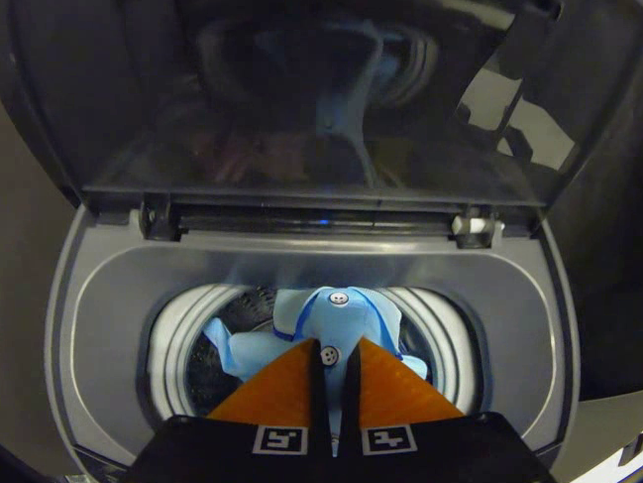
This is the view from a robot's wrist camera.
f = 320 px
Could you check which is nearer to the camera, point (520, 374) or point (274, 27)? Tell me briefly.
Going with point (274, 27).

Could you check which is nearer to the camera, point (492, 74) or point (216, 206)? Tell me briefly.
Going with point (492, 74).

Could you check which is nearer to the camera, point (160, 344) or point (405, 97)? Tell me briefly.
Going with point (405, 97).

